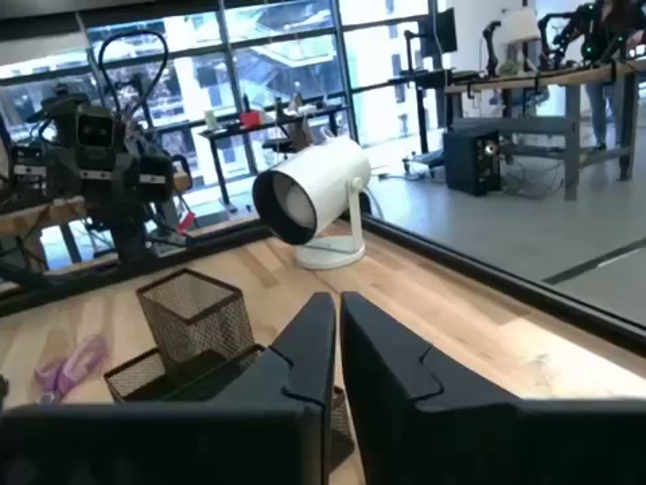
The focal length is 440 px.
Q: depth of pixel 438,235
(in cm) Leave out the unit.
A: 296.3
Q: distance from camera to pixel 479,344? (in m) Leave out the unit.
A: 0.403
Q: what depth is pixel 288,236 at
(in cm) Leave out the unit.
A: 60.4
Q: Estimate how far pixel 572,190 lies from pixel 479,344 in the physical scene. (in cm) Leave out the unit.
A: 334.4
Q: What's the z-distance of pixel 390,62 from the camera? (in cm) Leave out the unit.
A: 458.1
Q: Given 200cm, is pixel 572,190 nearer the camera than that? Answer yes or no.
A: No
